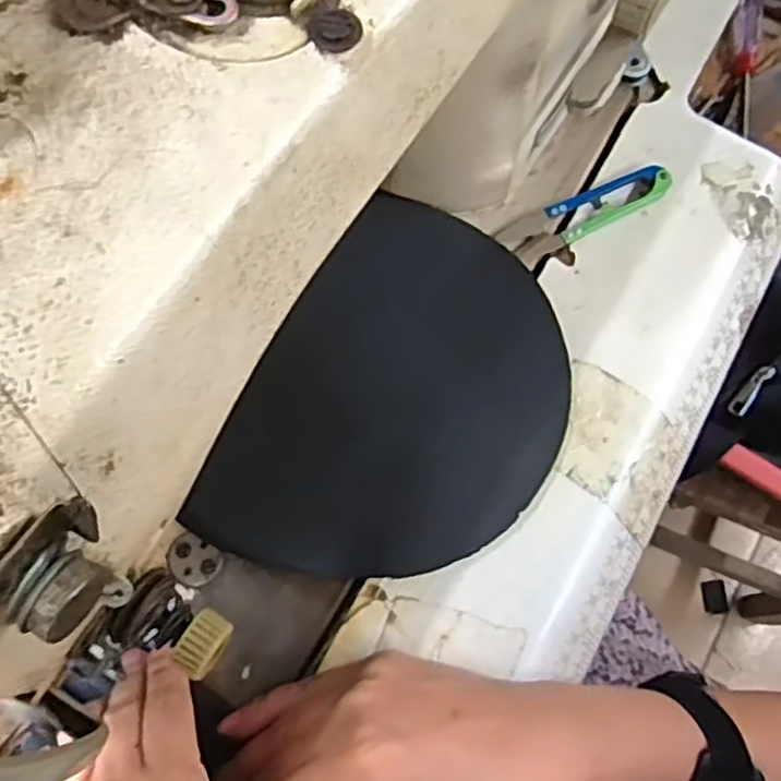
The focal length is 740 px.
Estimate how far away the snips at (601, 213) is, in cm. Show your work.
Edges: (513, 250), (669, 172)
Real size ≈ 9.4 cm
Size in the image = √((669 − 513)² + (250 − 172)²) = 174 px
Distance from the camera = focal length × real size / size in the image = 740 × 9.4 / 174 = 40.0 cm
